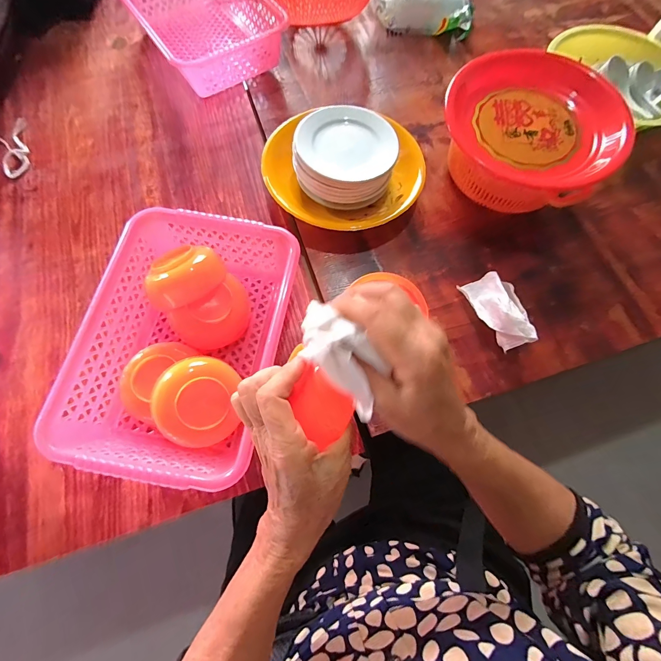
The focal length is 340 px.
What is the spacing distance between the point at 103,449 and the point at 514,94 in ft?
2.400

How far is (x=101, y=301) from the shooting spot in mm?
391

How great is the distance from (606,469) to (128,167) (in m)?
2.347

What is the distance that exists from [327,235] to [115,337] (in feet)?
1.036

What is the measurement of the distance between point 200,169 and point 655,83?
2.600 feet

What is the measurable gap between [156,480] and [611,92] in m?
0.773

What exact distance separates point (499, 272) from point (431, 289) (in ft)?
0.354

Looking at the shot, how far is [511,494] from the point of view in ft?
0.825

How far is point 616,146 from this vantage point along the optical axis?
47.3 centimetres

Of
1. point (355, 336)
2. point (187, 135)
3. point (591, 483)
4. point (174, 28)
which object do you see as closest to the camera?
point (355, 336)

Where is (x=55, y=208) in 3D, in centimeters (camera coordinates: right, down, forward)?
(-42.1, -18.7, 52.2)

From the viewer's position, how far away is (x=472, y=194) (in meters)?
0.533

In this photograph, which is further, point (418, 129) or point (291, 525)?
point (418, 129)

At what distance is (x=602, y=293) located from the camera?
19.14 inches

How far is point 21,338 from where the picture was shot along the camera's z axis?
1.462ft

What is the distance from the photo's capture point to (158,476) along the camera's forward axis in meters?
0.331

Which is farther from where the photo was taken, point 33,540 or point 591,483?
point 591,483

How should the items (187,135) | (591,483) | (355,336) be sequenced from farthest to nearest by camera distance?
1. (591,483)
2. (187,135)
3. (355,336)

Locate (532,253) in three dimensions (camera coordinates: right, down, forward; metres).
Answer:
(0.305, -0.115, 0.514)

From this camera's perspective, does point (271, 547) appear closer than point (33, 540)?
Yes

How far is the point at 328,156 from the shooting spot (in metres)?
0.487

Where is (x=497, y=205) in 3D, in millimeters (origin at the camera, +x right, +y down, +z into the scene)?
(253, -189, 517)

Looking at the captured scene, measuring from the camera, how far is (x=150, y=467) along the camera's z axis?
1.105 feet
